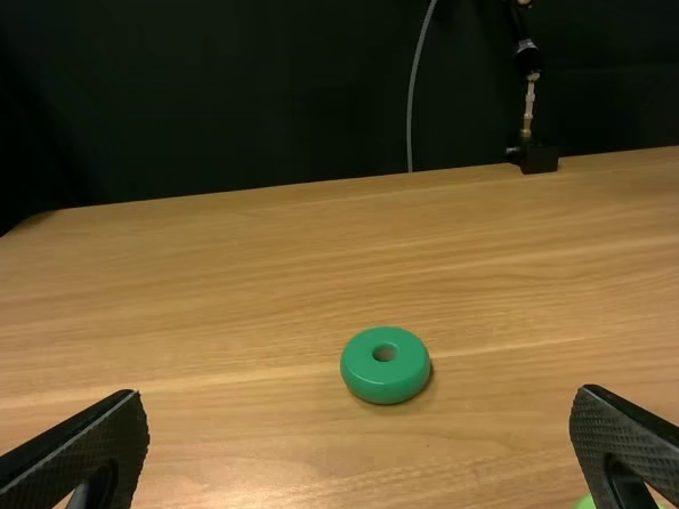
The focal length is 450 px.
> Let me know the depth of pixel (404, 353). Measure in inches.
11.2 inches.
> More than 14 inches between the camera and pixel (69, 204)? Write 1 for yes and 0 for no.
1
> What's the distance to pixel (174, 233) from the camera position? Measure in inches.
20.2 inches.
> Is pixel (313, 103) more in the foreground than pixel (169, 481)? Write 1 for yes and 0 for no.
0
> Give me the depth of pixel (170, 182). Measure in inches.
27.6 inches.
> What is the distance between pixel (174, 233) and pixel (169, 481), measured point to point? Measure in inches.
12.6 inches.
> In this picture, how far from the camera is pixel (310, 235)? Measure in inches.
18.8 inches.
